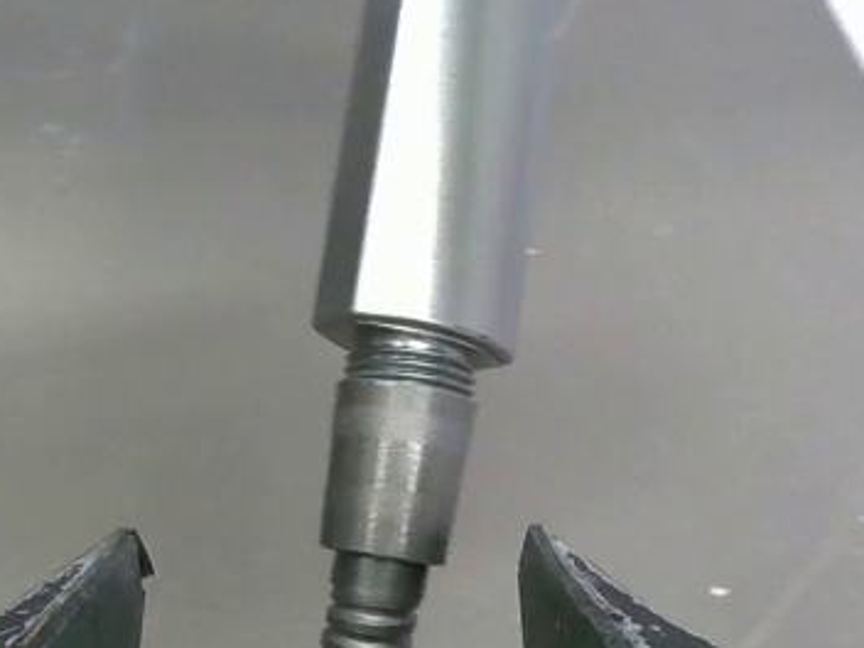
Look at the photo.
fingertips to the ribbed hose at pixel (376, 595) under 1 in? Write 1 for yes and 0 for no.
1
